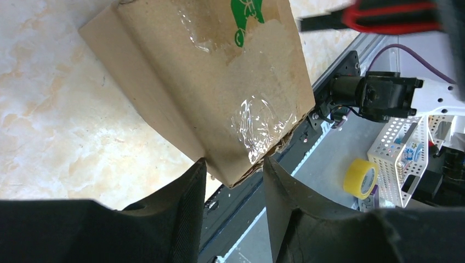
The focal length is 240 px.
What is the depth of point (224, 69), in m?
0.127
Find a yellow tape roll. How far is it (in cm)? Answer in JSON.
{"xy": [361, 179], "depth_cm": 62.5}
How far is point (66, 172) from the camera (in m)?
0.250
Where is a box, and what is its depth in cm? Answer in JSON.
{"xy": [200, 57], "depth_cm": 12.0}
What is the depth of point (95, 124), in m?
0.255
